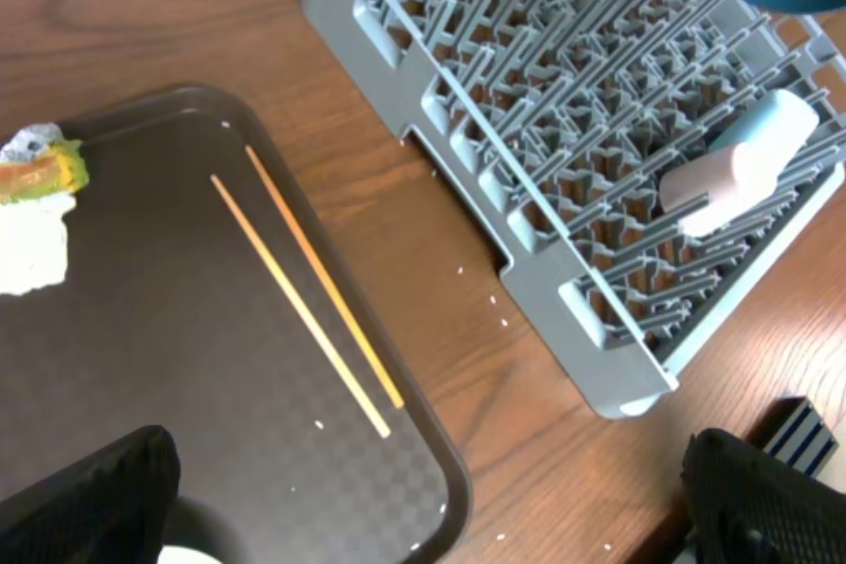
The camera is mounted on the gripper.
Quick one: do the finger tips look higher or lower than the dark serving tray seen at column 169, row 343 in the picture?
lower
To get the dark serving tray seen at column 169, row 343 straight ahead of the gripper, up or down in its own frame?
down
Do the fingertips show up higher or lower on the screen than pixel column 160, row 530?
higher
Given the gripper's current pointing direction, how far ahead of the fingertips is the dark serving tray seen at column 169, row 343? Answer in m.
0.241 metres
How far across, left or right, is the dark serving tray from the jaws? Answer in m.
left by 0.186 metres
